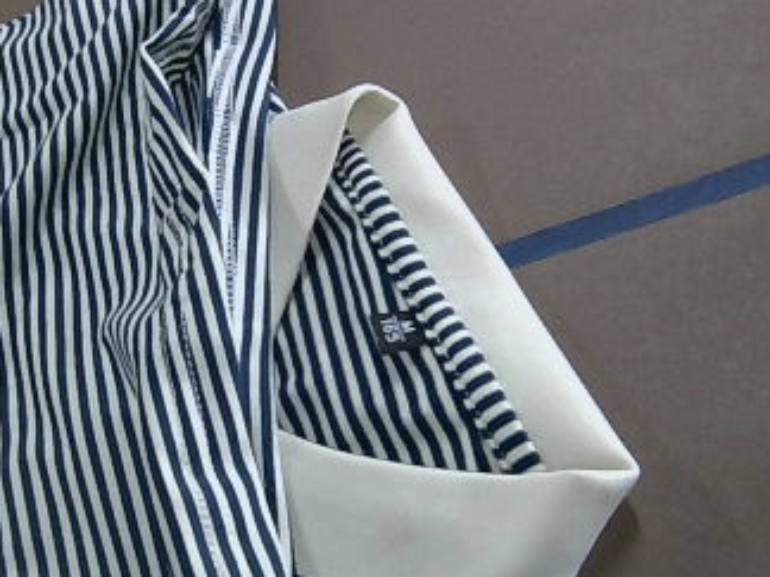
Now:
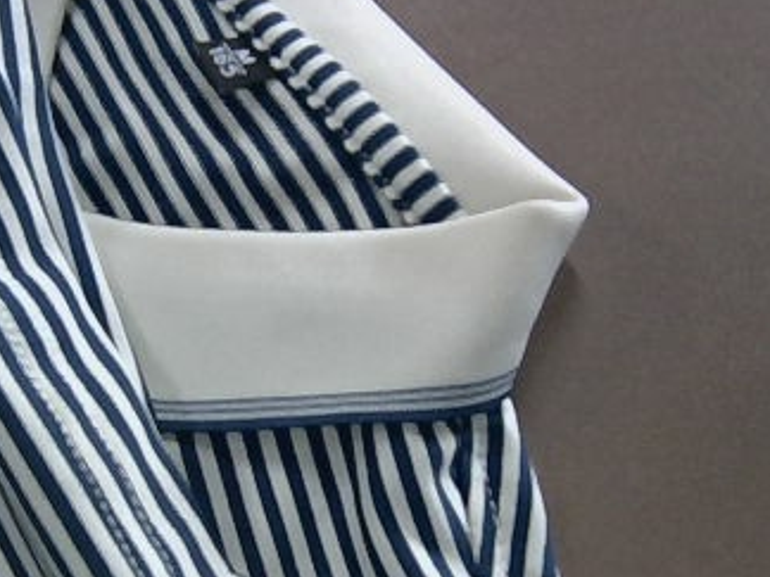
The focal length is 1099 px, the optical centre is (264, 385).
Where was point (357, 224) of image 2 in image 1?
[466, 464]
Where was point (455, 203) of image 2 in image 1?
[537, 457]
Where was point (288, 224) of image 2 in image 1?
[421, 456]
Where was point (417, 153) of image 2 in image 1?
[514, 415]
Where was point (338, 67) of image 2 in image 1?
[471, 342]
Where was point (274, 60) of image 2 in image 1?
[427, 331]
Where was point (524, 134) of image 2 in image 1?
[618, 402]
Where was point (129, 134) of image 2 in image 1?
[321, 374]
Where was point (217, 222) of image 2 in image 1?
[371, 448]
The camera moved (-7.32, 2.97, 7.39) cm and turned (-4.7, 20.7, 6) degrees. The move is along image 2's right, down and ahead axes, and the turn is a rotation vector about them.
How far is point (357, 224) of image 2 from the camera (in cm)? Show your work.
In image 1: (466, 464)
Lens distortion: small
Without the rotation = (466, 464) rotated by (4.7, -20.7, -6) degrees = (67, 372)
Parallax in x = 67 − 357 = -290 px
Pixels from centre = 67 − 264 = -197 px
Depth = (focal length × move right − pixels from centre × move ahead) ÷ parallax = (1099 × (-7.32) − (-197) × 7.39) ÷ (-290) = (-8044.68 − (-1455.83)) ÷ (-290) = -6588.85 ÷ (-290) = 22.7 cm
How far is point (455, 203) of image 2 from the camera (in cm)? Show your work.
In image 1: (537, 457)
Lens distortion: small
Without the rotation = (537, 457) rotated by (4.7, -20.7, -6) degrees = (135, 358)
Parallax in x = 135 − 455 = -320 px
Pixels from centre = 135 − 264 = -129 px
Depth = (focal length × move right − pixels from centre × move ahead) ÷ parallax = (1099 × (-7.32) − (-129) × 7.39) ÷ (-320) = (-8044.68 − (-953.31)) ÷ (-320) = -7091.37 ÷ (-320) = 22.2 cm
